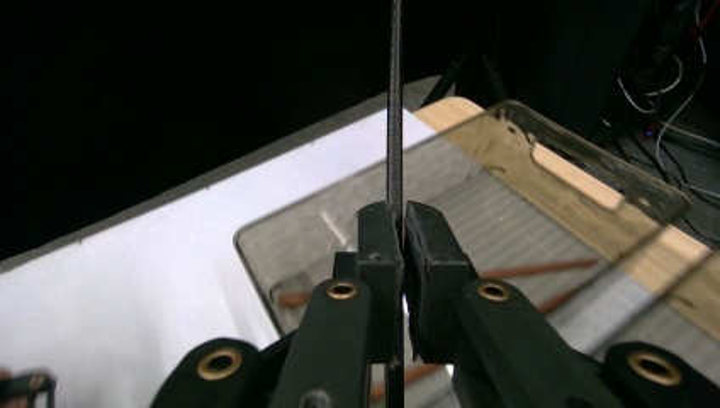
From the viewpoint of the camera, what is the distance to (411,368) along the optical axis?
24.8cm

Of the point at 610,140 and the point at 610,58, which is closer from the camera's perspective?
the point at 610,58

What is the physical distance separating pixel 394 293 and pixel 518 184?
314 mm

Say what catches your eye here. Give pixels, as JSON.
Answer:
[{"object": "thin black chopstick", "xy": [394, 102]}]

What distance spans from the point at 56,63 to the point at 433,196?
0.793m

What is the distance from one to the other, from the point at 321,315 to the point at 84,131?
962 mm

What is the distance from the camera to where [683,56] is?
1.229m

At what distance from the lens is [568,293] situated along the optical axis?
275mm

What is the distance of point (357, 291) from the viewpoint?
0.225 ft

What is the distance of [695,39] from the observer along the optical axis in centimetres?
119.3

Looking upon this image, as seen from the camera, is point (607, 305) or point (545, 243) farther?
point (545, 243)

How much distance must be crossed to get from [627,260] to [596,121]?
3.551ft

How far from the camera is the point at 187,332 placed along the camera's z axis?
28.3cm

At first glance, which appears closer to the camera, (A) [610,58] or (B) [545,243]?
(B) [545,243]

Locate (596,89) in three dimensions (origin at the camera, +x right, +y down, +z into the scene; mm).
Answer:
(720, -349, 1113)

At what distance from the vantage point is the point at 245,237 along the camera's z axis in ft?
0.824

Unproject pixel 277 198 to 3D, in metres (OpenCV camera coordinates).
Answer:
(-0.083, -0.006, 0.372)

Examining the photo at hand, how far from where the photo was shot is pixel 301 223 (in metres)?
0.277
